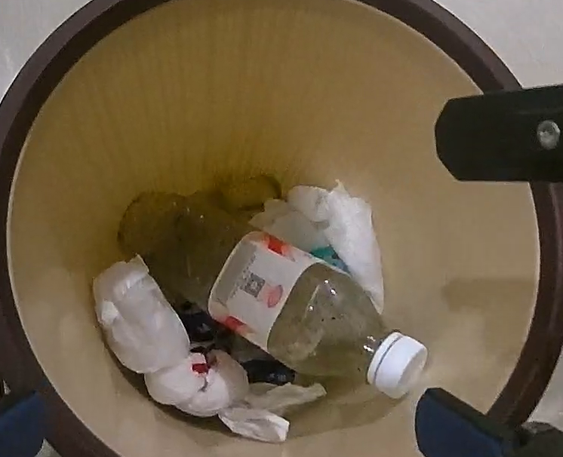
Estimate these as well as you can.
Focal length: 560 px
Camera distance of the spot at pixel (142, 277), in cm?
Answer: 32.6 cm
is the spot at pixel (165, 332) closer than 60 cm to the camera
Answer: yes
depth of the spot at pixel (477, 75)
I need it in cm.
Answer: 24.7 cm
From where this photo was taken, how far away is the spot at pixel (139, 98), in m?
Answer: 0.278 m
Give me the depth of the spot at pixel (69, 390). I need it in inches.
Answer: 7.7 in
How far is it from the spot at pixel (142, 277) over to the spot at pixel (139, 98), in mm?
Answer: 108 mm
